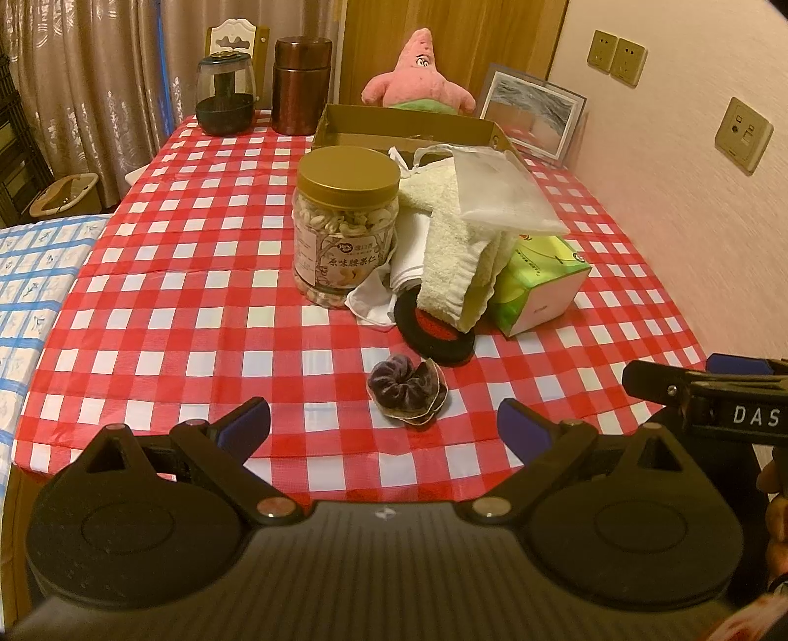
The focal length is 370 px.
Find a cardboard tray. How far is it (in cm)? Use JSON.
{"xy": [409, 131], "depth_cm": 65.2}
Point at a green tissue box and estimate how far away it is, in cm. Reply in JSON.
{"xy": [540, 281], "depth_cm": 30.6}
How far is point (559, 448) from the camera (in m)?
0.079
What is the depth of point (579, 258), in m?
0.336
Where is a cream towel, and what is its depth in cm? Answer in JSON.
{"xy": [456, 257], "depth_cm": 31.1}
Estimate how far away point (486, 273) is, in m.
0.320
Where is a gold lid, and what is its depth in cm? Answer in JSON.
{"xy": [348, 174], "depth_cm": 29.4}
